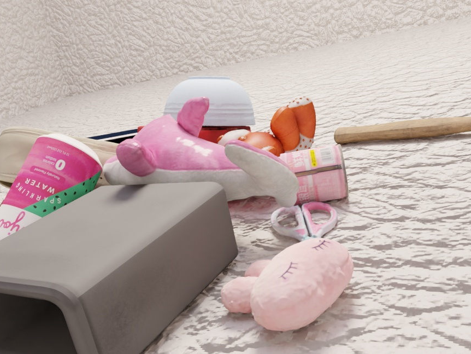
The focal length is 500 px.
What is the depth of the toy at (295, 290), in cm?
41.8
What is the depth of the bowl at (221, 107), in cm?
79.8
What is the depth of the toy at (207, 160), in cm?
59.0
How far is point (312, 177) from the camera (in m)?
0.583
